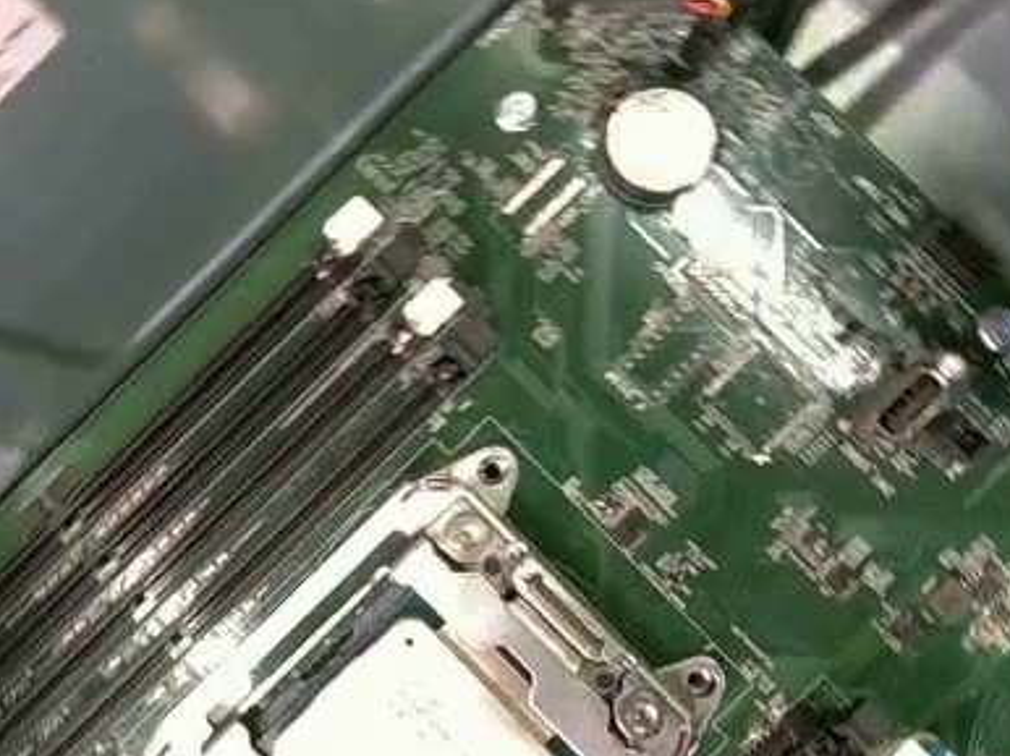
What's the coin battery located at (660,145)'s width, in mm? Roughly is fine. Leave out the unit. 22
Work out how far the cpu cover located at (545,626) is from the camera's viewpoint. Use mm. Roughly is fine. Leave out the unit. 192
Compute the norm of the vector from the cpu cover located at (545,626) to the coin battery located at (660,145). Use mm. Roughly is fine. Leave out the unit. 92
